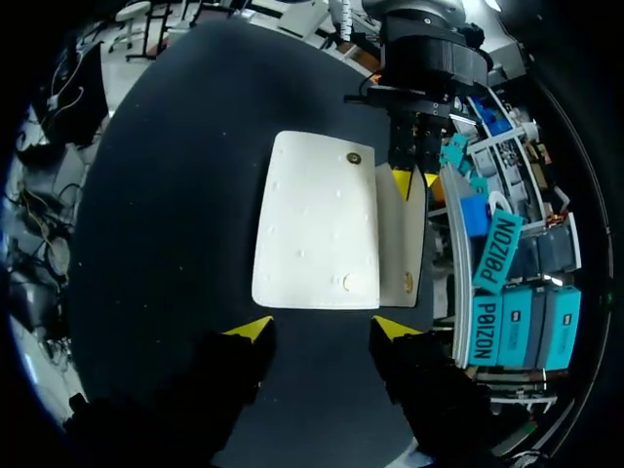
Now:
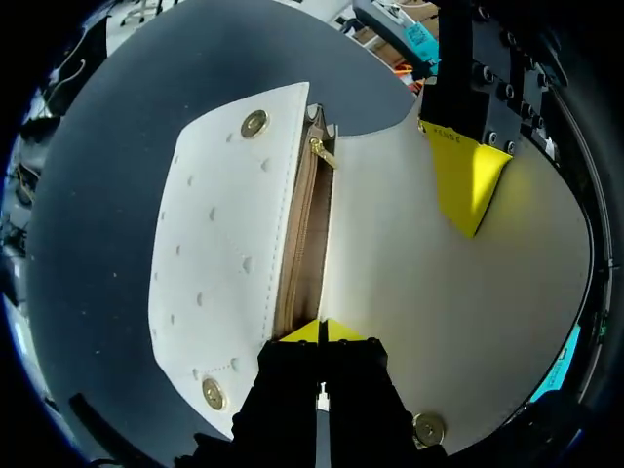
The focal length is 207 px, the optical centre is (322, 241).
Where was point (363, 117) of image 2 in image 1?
[357, 132]
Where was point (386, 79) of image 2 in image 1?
hidden
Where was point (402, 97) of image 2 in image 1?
hidden
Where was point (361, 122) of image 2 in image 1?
[356, 136]
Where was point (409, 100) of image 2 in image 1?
hidden
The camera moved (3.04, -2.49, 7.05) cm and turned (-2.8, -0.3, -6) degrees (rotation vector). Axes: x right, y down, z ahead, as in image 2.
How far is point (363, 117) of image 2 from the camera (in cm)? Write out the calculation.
Match in image 1: (357, 132)
Lens distortion: too large to triangulate
Depth by eye ~ 31.0 cm
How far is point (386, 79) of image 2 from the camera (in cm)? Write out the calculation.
Match in image 1: hidden, so can't triangulate
Depth by eye ~ 39.2 cm
